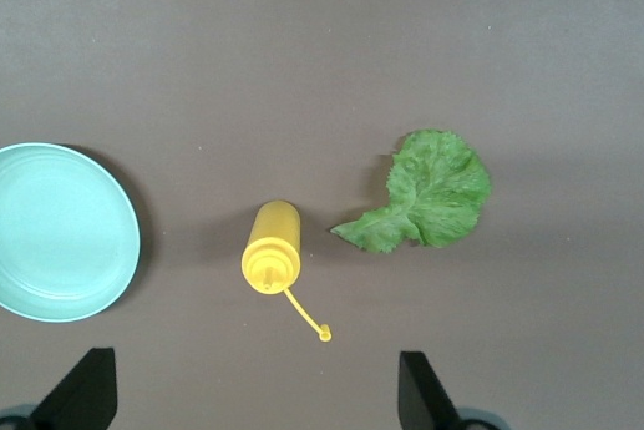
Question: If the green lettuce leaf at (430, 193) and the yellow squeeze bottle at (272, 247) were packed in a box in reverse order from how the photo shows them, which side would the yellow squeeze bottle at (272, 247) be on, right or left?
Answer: Right.

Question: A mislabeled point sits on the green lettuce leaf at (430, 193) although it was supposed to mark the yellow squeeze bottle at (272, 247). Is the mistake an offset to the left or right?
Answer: Right.

